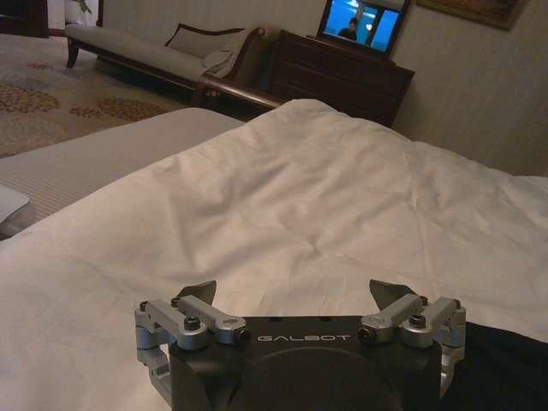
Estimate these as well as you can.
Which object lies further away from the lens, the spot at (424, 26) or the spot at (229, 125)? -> the spot at (424, 26)
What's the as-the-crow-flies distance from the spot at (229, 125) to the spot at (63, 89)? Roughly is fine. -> 192 cm
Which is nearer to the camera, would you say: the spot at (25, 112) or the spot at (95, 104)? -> the spot at (25, 112)
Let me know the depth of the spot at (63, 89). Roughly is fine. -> 259 cm
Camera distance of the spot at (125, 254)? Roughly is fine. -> 34 cm
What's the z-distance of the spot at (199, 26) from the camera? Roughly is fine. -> 343 cm
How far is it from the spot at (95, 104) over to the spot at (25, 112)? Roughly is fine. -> 54 cm
